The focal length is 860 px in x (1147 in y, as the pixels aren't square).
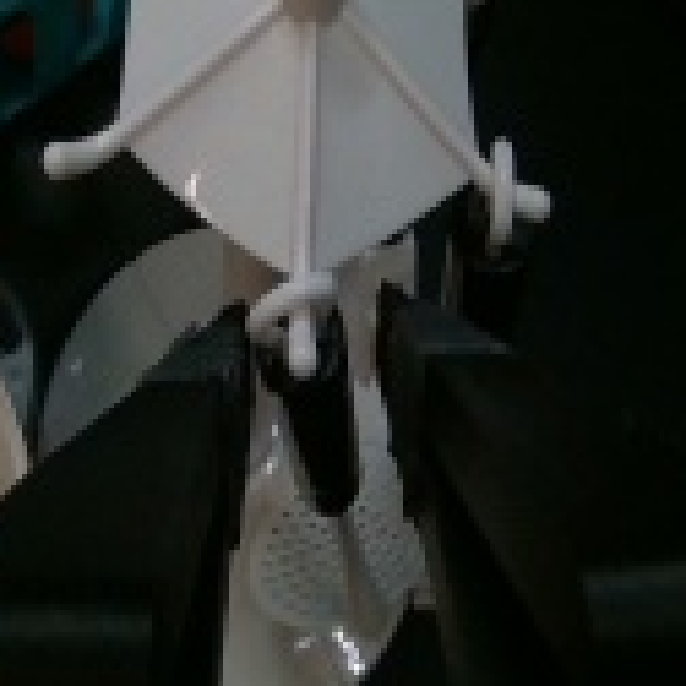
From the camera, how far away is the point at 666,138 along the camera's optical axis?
14.30 inches

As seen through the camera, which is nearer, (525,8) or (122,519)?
(122,519)

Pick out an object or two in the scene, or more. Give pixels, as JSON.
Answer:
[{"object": "white rack", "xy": [302, 57]}]

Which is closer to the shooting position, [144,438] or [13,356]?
[144,438]

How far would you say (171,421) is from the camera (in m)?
0.10

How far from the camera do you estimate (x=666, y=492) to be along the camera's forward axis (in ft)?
0.28

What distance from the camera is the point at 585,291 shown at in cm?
33.5

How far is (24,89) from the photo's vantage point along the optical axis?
0.968 ft

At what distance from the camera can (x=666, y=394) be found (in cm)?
32.7

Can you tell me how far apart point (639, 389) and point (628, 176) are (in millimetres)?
70

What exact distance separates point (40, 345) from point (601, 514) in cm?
24.8

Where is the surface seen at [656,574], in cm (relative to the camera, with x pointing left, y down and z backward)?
(-2.7, 1.5, -7.7)

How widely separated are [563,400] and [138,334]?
0.722 feet

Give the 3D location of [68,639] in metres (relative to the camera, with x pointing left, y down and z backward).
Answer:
(0.023, 0.018, -0.072)

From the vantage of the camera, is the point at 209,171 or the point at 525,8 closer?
the point at 209,171

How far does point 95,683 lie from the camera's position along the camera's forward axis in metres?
0.07

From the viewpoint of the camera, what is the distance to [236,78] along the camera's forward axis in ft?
0.40

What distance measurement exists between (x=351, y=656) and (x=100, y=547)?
0.687 feet
